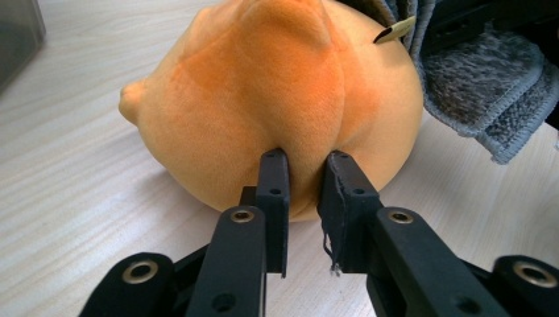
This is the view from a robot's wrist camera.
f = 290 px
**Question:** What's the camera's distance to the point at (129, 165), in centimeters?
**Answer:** 17.2 cm

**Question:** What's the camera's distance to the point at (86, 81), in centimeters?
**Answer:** 20.3 cm

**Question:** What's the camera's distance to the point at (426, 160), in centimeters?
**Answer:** 24.7 cm

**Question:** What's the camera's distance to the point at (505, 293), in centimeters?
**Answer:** 5.5 cm

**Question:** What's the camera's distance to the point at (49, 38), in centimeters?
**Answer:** 21.7 cm

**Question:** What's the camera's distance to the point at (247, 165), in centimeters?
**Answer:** 10.2 cm

